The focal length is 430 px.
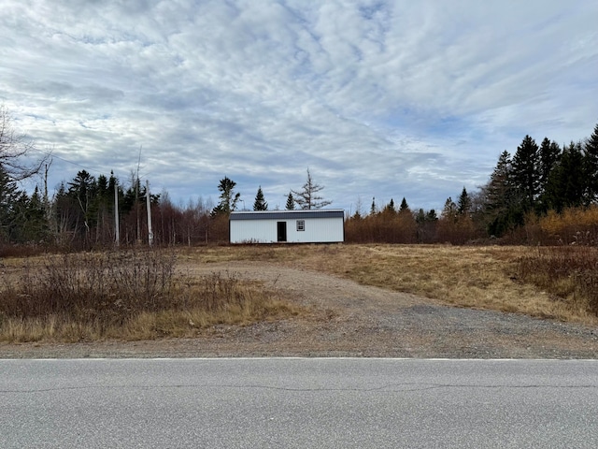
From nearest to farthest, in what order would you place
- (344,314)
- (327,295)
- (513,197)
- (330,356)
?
(330,356) → (344,314) → (327,295) → (513,197)

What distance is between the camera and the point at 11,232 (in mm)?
43438

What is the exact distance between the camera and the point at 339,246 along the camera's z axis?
105ft

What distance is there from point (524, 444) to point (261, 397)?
2605 millimetres

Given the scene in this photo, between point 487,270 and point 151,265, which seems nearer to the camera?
point 151,265

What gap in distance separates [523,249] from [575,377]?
69.8 feet

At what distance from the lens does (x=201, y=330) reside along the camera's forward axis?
9.16m

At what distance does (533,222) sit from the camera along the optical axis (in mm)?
46312

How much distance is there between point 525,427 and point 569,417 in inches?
23.0

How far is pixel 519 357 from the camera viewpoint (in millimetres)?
6934

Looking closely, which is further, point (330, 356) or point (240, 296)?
point (240, 296)

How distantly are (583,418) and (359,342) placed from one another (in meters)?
4.30

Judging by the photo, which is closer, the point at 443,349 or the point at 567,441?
the point at 567,441

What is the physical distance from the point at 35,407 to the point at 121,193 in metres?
71.6

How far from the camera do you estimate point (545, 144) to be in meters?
62.9

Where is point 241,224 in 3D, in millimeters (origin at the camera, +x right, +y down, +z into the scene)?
(-5161, -42, 38688)

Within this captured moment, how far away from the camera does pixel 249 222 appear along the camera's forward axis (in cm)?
3881

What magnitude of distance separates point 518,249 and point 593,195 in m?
31.0

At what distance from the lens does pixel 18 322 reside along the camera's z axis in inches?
364

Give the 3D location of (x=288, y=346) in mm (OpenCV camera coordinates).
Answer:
(-194, 2197, 7762)

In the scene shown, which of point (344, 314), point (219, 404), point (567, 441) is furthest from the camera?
point (344, 314)

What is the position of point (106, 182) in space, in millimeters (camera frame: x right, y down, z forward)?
(-34493, -7433, 77000)

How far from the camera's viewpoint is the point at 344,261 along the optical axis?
77.9 ft
